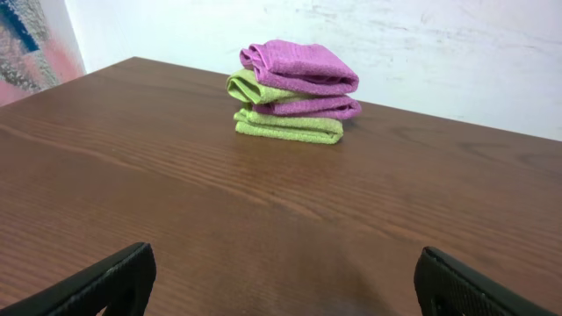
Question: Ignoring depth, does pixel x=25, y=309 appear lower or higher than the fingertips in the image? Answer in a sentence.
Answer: In the image, pixel x=25, y=309 appears lower than the fingertips.

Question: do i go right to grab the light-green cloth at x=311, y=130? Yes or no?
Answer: yes

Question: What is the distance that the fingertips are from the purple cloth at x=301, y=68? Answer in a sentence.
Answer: The Euclidean distance from the gripper fingertips to the purple cloth at x=301, y=68 is 31.4cm.

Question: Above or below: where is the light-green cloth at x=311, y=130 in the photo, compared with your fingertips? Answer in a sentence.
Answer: The light-green cloth at x=311, y=130 appears above the fingertips in the photo.

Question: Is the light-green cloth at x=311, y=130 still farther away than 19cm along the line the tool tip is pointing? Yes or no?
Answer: yes

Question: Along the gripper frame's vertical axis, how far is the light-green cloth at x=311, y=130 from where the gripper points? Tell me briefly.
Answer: Shift 7.8cm down.

